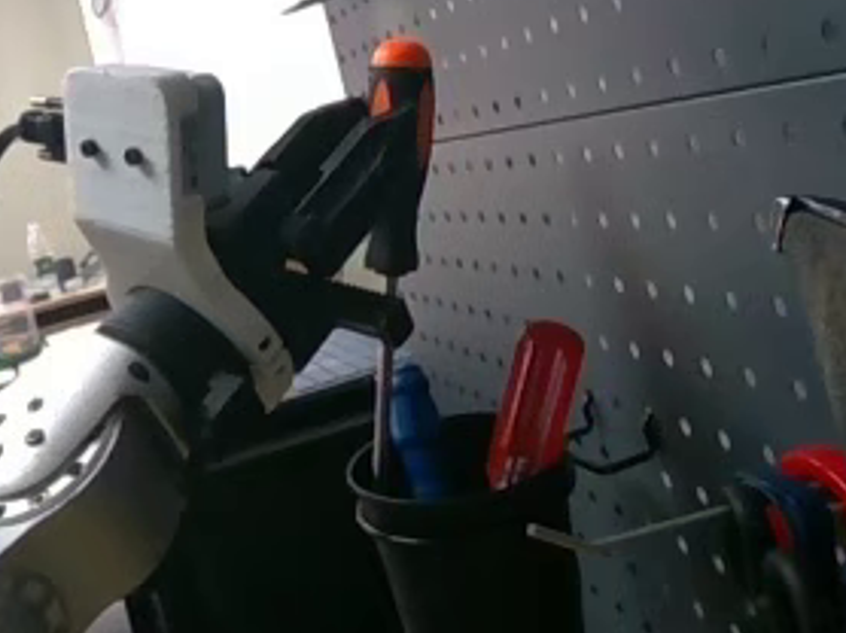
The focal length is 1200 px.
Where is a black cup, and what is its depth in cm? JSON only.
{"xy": [524, 610], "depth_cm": 40.7}
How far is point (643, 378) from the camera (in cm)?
41.9
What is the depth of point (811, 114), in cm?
29.3
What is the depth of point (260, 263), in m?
0.396
